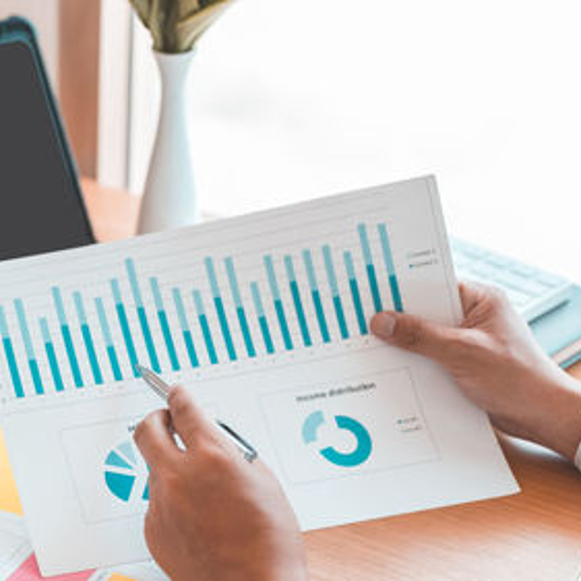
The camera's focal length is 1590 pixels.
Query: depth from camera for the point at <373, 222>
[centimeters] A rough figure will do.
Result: 102 cm
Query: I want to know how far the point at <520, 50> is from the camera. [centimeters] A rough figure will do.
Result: 152 cm
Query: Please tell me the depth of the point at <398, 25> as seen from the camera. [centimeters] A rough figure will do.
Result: 157 cm
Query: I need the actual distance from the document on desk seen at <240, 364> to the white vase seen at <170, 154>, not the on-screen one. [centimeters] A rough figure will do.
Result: 23 cm
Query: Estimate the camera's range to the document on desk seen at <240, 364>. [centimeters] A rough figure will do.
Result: 100 cm
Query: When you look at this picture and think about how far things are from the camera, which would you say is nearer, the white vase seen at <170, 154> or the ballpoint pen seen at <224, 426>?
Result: The ballpoint pen
